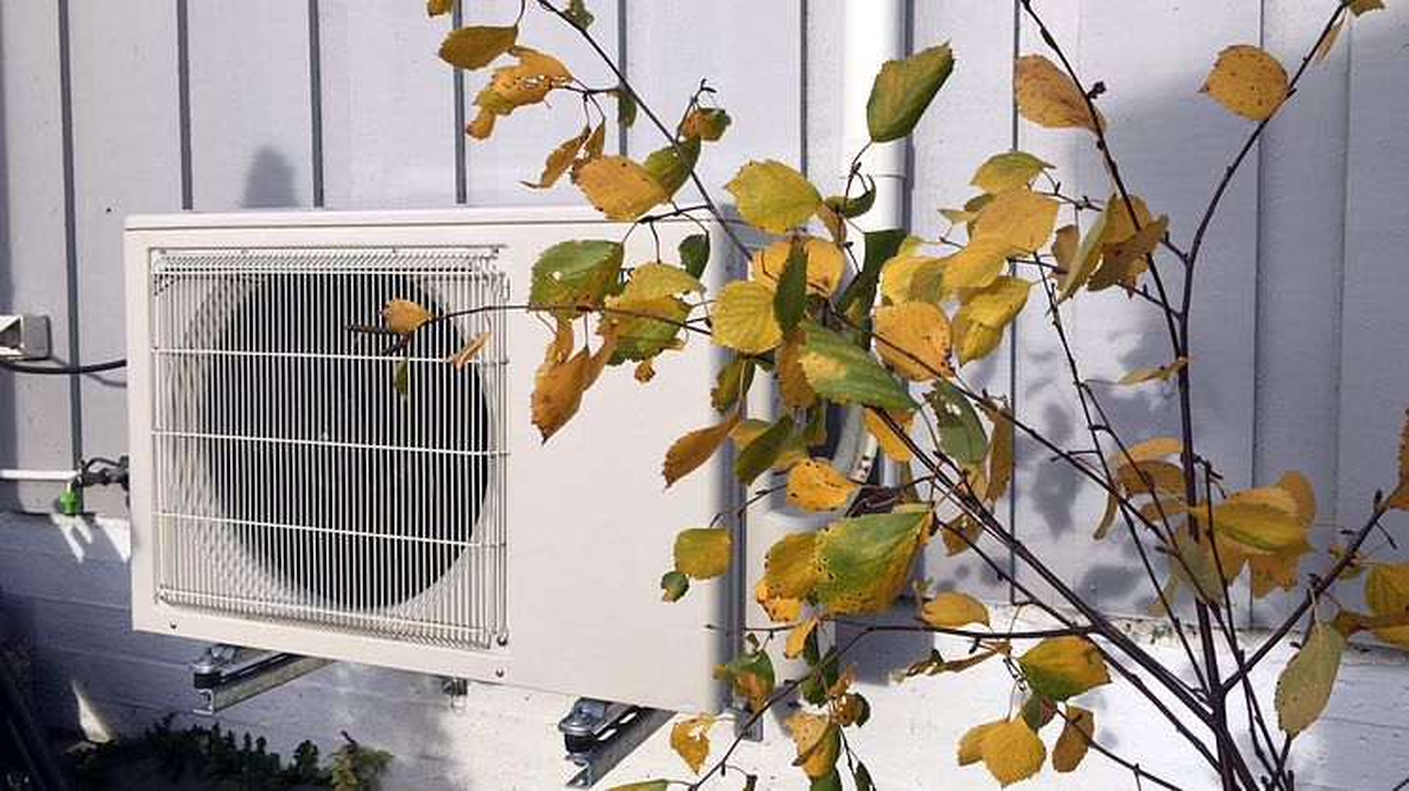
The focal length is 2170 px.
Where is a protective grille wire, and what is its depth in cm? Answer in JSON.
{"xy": [327, 442], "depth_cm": 250.2}
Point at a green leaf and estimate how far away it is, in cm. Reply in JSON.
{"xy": [848, 372], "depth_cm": 153.6}
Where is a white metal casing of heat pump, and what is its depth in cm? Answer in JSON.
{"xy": [550, 486], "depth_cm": 240.9}
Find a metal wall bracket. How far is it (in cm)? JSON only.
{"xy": [244, 674], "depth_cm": 277.1}
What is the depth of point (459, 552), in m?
2.459
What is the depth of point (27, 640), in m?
3.562
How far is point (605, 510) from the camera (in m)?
2.400
